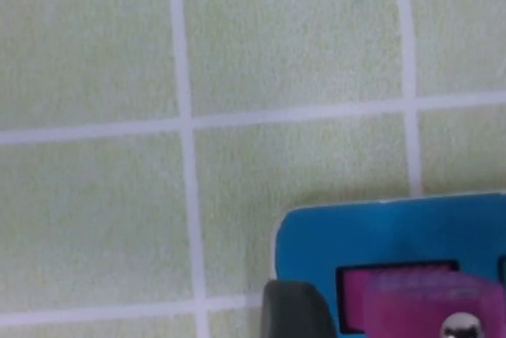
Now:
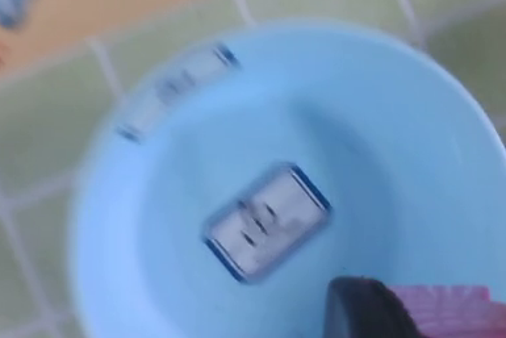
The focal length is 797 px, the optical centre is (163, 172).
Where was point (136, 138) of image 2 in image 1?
out of view
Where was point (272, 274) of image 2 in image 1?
out of view
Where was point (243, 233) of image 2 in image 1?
out of view
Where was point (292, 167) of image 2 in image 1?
out of view
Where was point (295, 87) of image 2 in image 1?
out of view
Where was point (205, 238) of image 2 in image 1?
out of view
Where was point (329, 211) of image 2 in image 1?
out of view
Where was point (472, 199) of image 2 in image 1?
out of view
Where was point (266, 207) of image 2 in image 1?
out of view
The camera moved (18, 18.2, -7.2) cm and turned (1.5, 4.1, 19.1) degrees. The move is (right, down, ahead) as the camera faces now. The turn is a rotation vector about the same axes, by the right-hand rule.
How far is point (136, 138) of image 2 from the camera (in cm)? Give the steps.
In image 1: out of view, so can't triangulate
Depth by eye ≈ 23.2 cm
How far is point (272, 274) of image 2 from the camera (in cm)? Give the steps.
In image 1: out of view, so can't triangulate
Depth by eye ≈ 25.4 cm
